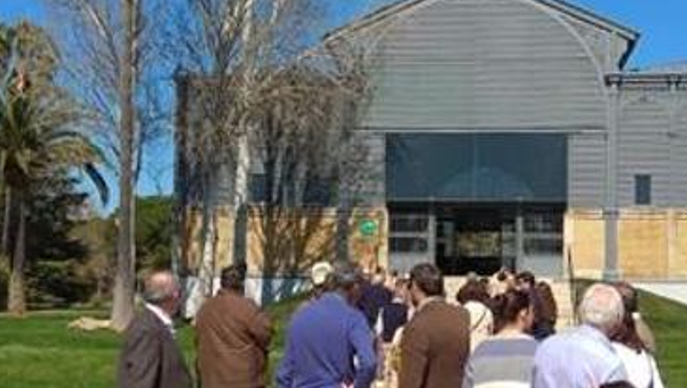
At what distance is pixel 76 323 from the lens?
36737mm

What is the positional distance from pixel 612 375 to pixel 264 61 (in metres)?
37.0

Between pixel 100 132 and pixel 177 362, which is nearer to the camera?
pixel 177 362

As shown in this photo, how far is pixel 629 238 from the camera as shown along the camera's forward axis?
45147 millimetres

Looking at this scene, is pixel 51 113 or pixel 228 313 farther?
pixel 51 113

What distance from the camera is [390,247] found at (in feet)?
154

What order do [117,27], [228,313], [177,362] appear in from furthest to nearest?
[117,27] > [228,313] > [177,362]

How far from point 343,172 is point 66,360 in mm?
23500

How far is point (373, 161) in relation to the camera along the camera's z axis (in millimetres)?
46803

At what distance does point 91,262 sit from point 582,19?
1077 inches

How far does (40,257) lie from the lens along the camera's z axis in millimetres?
60192

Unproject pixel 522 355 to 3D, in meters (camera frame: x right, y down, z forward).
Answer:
(0.98, 0.88, 7.33)

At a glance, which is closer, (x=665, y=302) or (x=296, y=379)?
(x=296, y=379)

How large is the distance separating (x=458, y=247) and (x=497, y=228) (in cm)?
156

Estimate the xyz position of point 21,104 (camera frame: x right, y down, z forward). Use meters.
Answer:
(-11.99, -3.33, 50.35)

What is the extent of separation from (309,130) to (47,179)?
16844mm

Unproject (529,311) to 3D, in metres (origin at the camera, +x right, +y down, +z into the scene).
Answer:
(1.09, 0.69, 7.81)

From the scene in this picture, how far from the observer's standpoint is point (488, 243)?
46.8m

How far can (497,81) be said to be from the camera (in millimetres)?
46027

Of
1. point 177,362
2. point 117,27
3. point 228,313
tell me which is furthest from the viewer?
point 117,27

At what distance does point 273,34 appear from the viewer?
42.4 m

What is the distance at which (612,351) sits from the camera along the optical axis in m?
6.35

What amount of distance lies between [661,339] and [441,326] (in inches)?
1121
